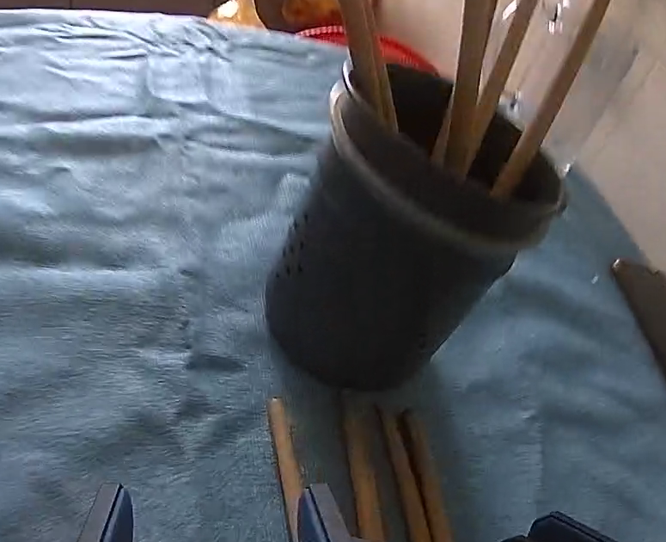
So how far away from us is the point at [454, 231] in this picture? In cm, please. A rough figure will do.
15
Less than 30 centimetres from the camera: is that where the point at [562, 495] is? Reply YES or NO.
YES
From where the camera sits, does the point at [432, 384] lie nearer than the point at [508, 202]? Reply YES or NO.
NO
